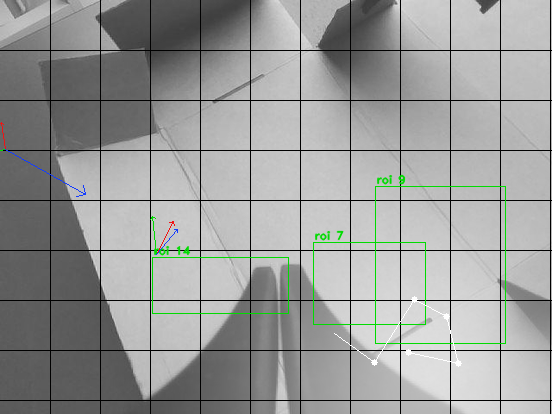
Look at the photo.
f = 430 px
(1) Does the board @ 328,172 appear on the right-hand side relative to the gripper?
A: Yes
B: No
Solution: A
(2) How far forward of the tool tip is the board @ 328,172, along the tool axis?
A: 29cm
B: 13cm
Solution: A
